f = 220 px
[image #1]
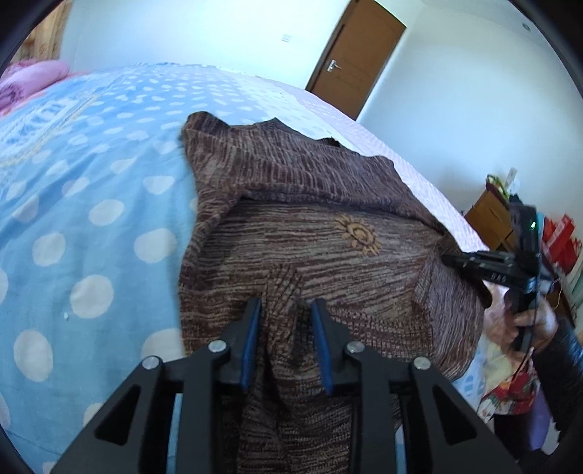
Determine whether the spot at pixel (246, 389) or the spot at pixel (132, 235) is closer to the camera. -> Comparing the spot at pixel (246, 389) and the spot at pixel (132, 235), the smaller distance from the camera belongs to the spot at pixel (246, 389).
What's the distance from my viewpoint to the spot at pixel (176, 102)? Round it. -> In camera coordinates, the spot at pixel (176, 102) has a depth of 0.32 meters.
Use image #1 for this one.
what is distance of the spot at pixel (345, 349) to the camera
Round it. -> The depth at the spot at pixel (345, 349) is 0.08 meters.
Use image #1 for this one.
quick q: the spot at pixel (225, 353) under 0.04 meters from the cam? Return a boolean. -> False
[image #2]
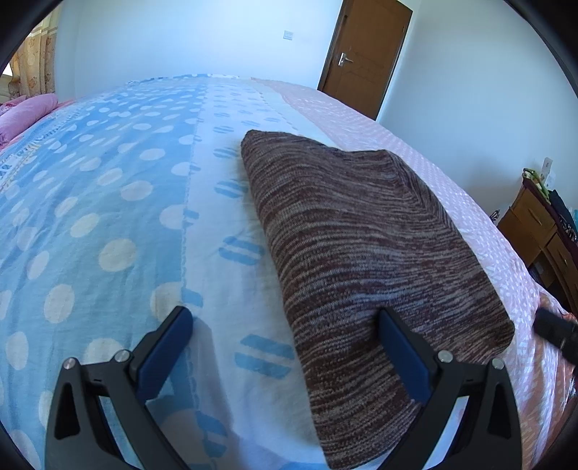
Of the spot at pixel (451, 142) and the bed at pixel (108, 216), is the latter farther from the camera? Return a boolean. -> False
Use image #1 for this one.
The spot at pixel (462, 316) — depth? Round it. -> Along the camera's viewing axis, the spot at pixel (462, 316) is 0.19 meters out.
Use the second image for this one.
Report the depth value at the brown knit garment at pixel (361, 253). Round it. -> In camera coordinates, the brown knit garment at pixel (361, 253) has a depth of 0.12 meters.
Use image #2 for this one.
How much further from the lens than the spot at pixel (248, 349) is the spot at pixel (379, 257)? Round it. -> The distance from the camera to the spot at pixel (379, 257) exceeds that to the spot at pixel (248, 349) by 0.02 meters.
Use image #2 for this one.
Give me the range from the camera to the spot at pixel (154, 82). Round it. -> The depth at the spot at pixel (154, 82) is 0.65 meters.
